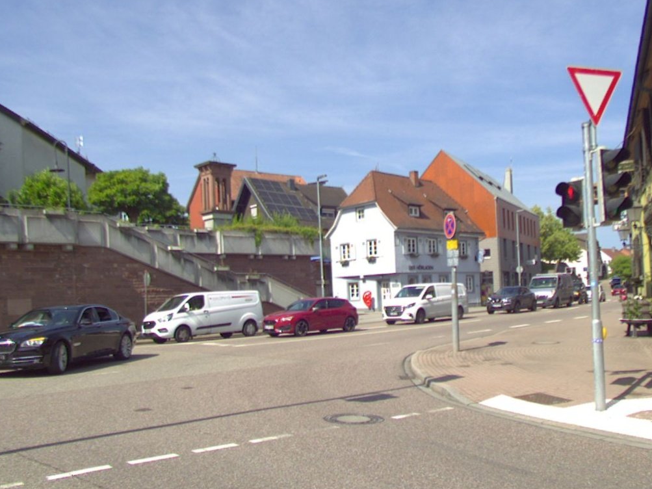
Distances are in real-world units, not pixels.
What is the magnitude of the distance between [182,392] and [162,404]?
1.38 metres

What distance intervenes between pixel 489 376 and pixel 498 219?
161 ft

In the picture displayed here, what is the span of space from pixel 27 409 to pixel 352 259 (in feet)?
128

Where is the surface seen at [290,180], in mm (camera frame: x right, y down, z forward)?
(-3868, -6761, 71818)

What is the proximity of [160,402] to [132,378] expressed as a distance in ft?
12.0

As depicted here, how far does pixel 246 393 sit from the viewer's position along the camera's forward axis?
35.6 feet

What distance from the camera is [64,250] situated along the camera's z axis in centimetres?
2688

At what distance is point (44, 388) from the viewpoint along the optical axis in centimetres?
1224

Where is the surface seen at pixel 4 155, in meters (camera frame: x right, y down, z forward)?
(-19.40, -5.20, 40.08)

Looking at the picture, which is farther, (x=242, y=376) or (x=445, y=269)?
(x=445, y=269)

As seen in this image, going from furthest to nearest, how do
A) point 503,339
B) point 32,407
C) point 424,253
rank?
point 424,253, point 503,339, point 32,407

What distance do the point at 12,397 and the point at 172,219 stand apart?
36.2 m

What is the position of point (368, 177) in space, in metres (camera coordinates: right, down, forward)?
(3.18, -4.79, 48.76)

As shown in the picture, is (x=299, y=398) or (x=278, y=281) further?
(x=278, y=281)

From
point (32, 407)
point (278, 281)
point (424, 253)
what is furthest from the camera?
point (424, 253)

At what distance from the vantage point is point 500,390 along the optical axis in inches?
392

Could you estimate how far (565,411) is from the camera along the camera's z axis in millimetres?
8306

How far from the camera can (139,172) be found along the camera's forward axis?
123 feet

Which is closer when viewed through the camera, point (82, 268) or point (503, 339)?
point (503, 339)

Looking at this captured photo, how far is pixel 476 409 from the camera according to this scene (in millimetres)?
9084

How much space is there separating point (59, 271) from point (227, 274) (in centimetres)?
812

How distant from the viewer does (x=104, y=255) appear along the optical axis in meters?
28.5

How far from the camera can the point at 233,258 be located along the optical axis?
36.4m
